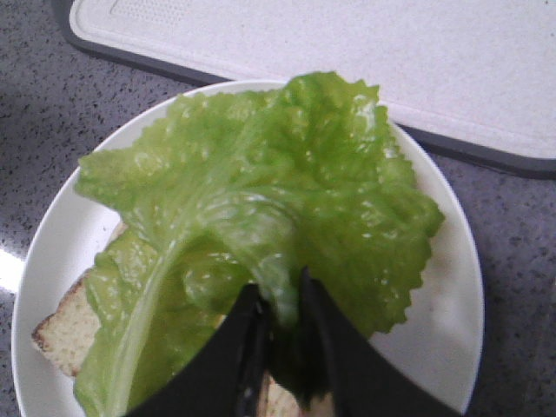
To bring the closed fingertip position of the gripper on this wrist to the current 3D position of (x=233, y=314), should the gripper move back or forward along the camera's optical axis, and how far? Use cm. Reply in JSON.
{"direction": "back", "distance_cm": 2.2}

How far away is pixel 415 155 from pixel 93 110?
0.586ft

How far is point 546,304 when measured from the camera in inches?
6.27

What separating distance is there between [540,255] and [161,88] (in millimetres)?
200

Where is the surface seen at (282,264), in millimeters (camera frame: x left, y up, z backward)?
(-2, -16, -104)

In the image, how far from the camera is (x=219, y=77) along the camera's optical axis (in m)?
0.23

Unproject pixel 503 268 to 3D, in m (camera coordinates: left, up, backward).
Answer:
(-0.088, -0.027, -0.167)

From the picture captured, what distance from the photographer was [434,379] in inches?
5.72

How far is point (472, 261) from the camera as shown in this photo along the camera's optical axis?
15.0cm

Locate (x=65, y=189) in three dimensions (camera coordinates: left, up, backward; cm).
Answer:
(9.8, 0.4, -20.1)

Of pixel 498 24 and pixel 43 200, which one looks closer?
pixel 498 24

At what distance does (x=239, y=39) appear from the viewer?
0.23 meters

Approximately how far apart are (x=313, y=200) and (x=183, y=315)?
1.87 inches

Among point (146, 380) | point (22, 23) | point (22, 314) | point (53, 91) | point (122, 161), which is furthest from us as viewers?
point (22, 23)

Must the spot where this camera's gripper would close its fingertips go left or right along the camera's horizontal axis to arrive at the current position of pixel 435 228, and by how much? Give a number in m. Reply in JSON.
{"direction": "right", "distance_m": 0.049}

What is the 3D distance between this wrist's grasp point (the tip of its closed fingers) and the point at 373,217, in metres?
0.04

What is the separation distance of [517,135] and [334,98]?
86mm

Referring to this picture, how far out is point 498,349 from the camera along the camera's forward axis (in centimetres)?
15.7

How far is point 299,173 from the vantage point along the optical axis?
131mm

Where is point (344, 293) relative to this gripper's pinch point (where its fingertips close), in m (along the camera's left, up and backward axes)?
(-0.016, 0.005, -0.003)

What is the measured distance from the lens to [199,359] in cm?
7.8

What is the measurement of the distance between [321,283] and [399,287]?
0.03m

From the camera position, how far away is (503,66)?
192mm

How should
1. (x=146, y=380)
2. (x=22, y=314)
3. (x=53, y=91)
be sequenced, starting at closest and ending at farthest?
(x=146, y=380) → (x=22, y=314) → (x=53, y=91)

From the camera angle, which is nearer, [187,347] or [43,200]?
[187,347]

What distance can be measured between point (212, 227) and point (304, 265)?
0.086 ft
